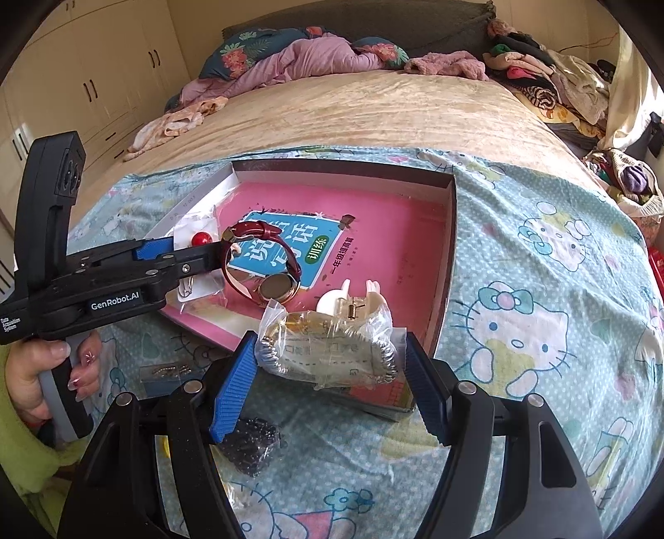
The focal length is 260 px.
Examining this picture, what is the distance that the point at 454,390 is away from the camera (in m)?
0.069

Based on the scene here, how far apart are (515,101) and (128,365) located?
3.898 feet

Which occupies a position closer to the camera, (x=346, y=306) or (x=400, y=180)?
(x=346, y=306)

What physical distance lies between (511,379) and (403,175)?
0.218 m

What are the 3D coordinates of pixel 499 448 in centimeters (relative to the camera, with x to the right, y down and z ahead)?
(10.4, 10.8, 10.1)

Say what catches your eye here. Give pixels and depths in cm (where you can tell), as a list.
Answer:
- red-strapped watch [265,265]: 22.5 cm
- bagged metal bracelet [327,348]
- small bagged chain [165,371]

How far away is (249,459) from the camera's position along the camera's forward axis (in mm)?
116

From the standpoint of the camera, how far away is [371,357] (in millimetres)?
101

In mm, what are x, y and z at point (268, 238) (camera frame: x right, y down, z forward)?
(-40, -22, 162)

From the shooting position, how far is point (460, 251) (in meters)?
0.204

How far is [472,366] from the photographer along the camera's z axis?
0.140 m

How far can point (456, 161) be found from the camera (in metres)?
0.305

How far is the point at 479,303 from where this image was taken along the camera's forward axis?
16.7cm

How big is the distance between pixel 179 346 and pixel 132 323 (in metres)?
0.077

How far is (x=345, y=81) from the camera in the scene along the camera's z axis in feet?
2.780

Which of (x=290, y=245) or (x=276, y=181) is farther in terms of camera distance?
(x=276, y=181)

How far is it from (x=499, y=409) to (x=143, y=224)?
45.8 centimetres

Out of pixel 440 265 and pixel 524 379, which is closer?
pixel 524 379
